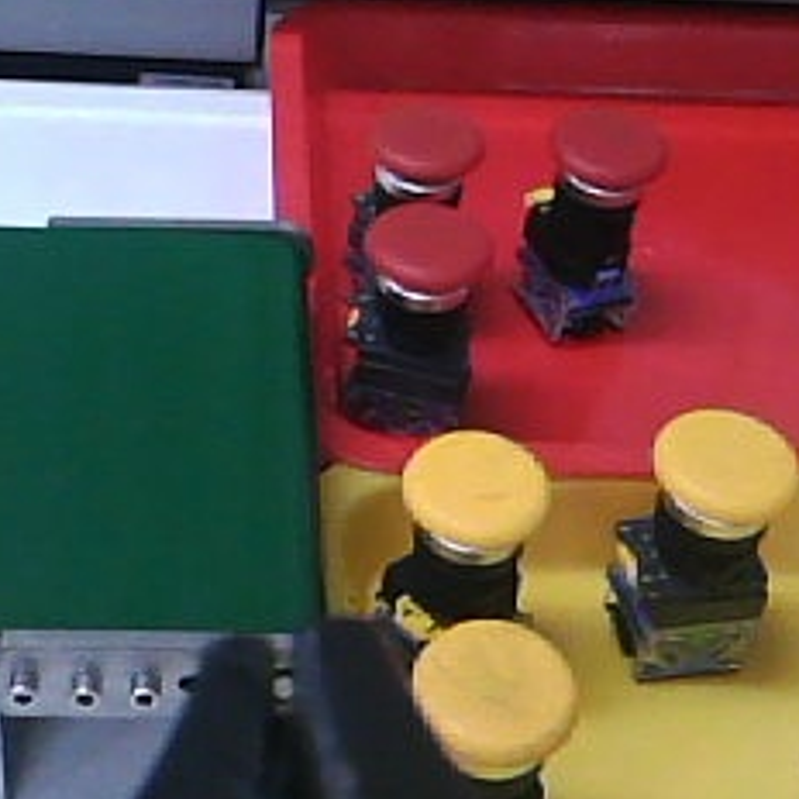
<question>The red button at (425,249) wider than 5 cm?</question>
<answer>No.</answer>
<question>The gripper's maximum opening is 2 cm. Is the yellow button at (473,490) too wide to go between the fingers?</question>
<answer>Yes.</answer>
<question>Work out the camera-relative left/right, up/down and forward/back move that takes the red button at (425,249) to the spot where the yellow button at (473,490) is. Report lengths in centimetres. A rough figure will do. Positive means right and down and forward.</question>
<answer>(+1, +6, -7)</answer>
